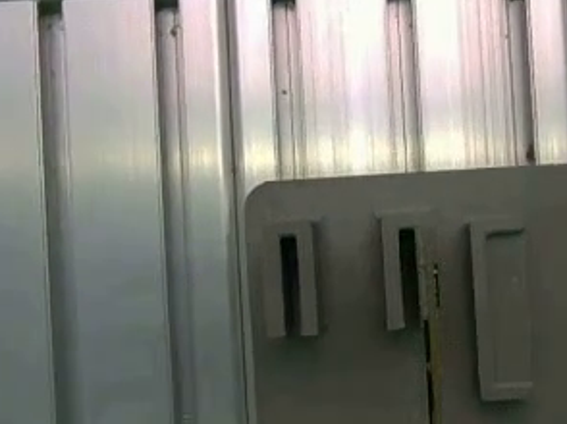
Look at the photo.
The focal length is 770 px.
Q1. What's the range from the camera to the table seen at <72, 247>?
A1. Approximately 27 cm.

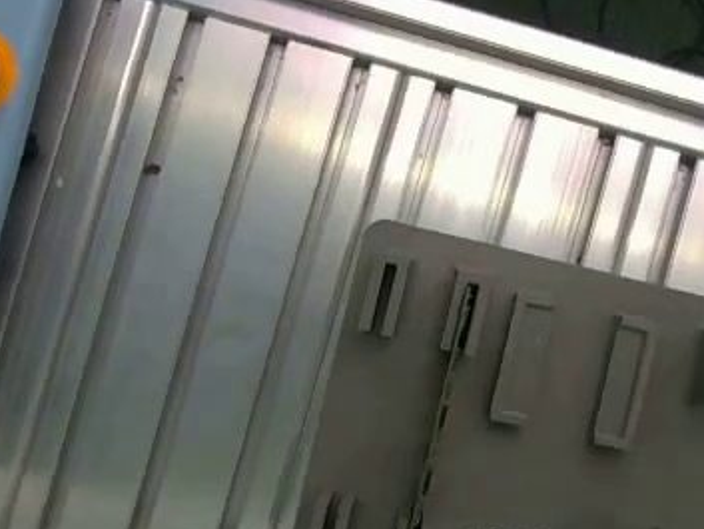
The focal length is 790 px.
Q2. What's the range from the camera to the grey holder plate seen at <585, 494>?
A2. Approximately 35 cm.

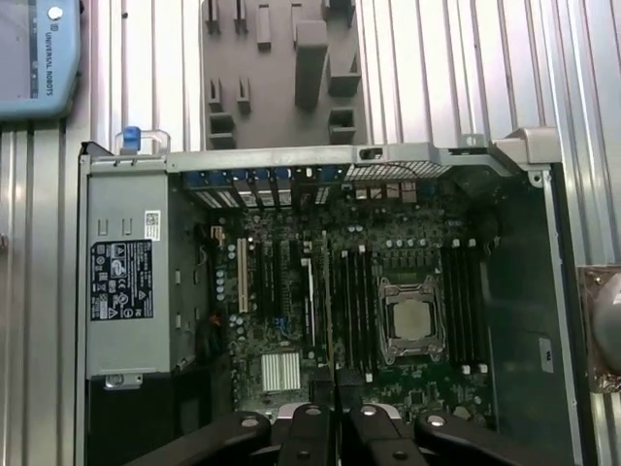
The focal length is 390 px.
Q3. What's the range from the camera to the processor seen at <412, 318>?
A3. Approximately 45 cm.

